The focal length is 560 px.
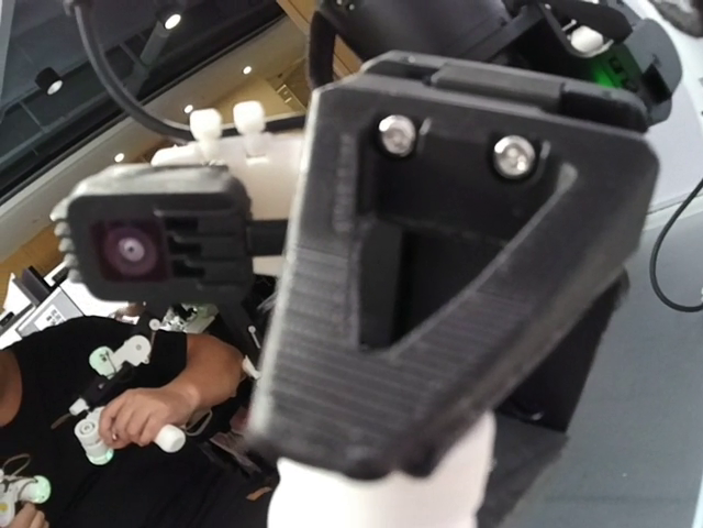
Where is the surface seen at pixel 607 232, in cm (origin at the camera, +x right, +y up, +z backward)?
(3.4, 0.4, -6.8)

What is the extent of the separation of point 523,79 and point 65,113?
4620 mm

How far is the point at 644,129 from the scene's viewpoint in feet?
0.287

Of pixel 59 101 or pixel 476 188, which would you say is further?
pixel 59 101

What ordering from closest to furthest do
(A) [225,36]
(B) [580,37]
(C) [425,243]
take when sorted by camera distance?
(C) [425,243], (B) [580,37], (A) [225,36]

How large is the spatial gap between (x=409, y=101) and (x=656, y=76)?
6.48 inches

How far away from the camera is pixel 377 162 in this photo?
9.5 cm

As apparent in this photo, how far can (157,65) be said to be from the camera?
4.377 meters

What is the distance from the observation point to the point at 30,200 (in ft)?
13.102

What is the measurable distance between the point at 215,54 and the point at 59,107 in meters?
1.357

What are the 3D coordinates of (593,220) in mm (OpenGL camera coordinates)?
(32, 6, -69)

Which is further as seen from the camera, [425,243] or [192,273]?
[192,273]

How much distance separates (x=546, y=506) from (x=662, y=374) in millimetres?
164

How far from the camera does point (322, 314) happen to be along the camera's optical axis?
62 millimetres

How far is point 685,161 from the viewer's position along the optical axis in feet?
2.142

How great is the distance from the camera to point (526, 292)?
0.061 metres

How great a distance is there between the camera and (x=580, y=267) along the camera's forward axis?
6.4 centimetres

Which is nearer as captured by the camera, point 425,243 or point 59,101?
point 425,243

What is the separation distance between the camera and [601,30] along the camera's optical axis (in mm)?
200

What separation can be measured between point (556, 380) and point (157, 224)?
105 millimetres

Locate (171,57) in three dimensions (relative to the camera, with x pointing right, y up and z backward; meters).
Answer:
(-1.449, 1.714, -4.387)

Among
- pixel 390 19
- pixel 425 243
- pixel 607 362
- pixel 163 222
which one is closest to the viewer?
pixel 425 243

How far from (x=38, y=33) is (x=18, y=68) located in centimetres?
29.3
